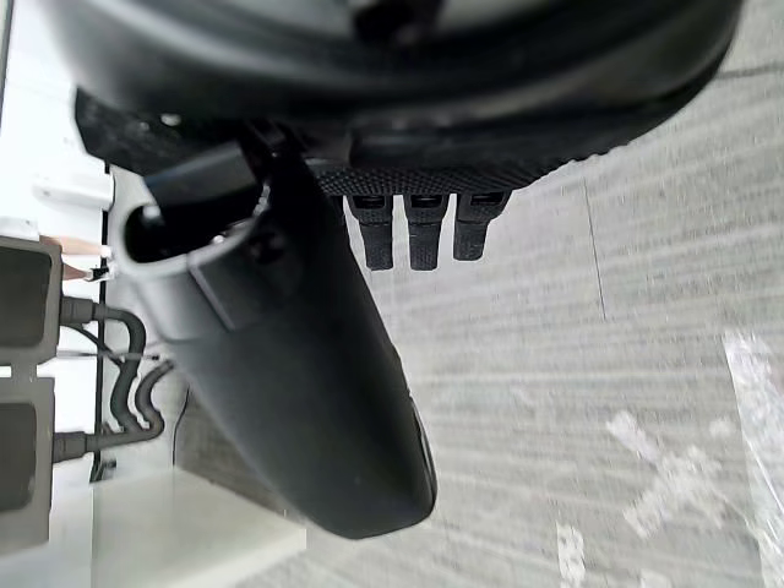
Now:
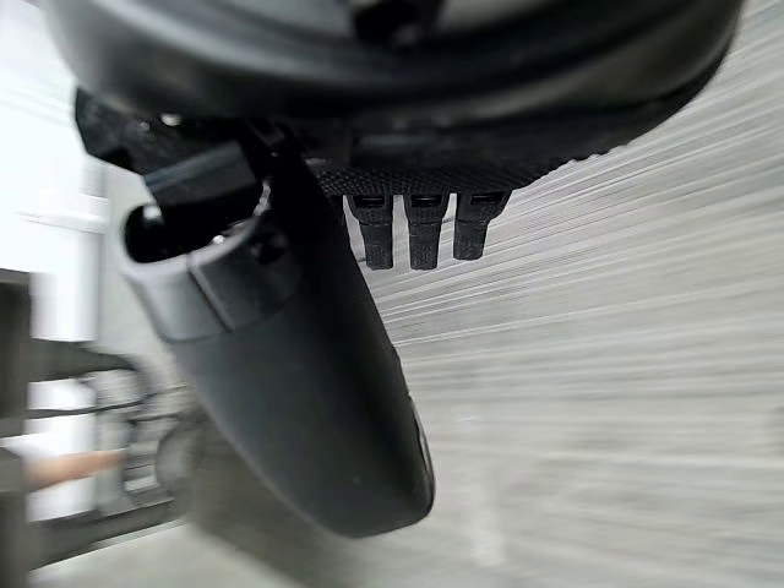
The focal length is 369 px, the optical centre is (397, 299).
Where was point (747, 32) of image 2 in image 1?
hidden
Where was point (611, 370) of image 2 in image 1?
[465, 312]
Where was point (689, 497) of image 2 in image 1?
[504, 398]
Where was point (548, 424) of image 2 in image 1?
[428, 354]
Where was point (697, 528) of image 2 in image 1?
[508, 418]
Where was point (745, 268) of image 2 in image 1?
[541, 235]
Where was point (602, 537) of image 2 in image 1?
[456, 431]
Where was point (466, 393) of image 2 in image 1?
hidden
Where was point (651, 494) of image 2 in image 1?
[483, 397]
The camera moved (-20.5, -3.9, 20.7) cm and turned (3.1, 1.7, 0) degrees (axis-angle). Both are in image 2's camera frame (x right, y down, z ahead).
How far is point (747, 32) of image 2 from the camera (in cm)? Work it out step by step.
In image 1: hidden, so can't triangulate
Estimated depth ~ 47.6 cm
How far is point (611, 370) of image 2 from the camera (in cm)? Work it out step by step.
In image 1: (465, 312)
Lens distortion: small
With the camera's turn undone = (465, 312) rotated by (-3.1, -1.7, 0) degrees = (454, 332)
Disparity in x = 454 - 611 = -157 px
Pixels from centre = 454 - 397 = 57 px
Depth = (focal length * move right - pixels from centre * move ahead) / disparity = (369 * (-20.5) - 57 * 20.7) / (-157) = (-7564.5 - 1179.9) / (-157) = -8744.4 / (-157) = 55.7 cm
